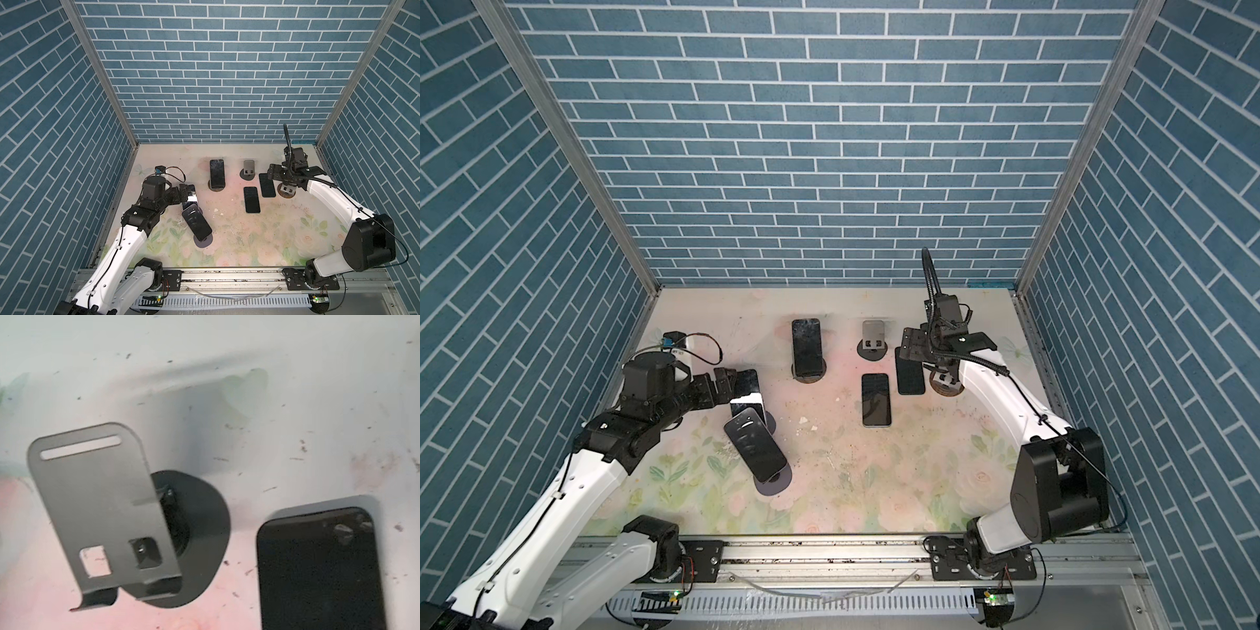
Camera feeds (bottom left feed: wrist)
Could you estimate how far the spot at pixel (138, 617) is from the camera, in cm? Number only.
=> 28.6
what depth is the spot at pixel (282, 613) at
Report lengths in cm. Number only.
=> 24.7
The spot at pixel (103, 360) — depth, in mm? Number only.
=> 368
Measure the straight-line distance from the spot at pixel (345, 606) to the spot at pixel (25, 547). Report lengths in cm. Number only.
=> 22.9
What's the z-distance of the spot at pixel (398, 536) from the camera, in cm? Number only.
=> 24.4
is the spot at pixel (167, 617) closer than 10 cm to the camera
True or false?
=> False
